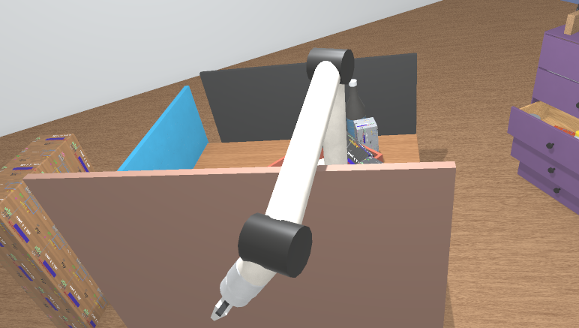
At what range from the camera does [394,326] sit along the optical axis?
110.7 centimetres

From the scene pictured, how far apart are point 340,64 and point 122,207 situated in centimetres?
61.6

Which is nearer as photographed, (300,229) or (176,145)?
(300,229)

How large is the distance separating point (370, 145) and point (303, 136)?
2.582ft

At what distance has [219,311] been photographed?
0.688m

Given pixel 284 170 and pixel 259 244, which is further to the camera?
pixel 284 170

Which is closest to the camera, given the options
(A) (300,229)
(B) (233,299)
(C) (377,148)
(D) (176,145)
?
(A) (300,229)

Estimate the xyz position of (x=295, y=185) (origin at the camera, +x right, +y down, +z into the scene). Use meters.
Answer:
(0.011, 0.037, 0.709)

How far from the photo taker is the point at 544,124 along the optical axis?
6.085 ft

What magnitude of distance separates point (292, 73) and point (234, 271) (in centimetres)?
130.4

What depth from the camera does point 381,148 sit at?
1.686 meters

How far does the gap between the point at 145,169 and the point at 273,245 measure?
3.180ft

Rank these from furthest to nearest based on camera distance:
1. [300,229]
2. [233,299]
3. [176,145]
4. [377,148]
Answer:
[176,145] > [377,148] > [233,299] > [300,229]

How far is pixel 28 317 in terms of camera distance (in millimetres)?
2112

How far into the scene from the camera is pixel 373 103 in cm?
187.0

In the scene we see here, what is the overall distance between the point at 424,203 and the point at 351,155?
0.588m

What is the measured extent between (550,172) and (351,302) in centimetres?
142.4

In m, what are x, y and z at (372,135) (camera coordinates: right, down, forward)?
(0.301, -0.104, 1.499)

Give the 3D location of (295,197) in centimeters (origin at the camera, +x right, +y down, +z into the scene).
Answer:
(1.0, 5.6, 69.3)

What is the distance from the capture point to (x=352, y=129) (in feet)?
5.385

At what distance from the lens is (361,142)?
151.3 cm

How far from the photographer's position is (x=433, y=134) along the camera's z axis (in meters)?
2.755

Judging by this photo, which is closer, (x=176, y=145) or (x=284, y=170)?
(x=284, y=170)
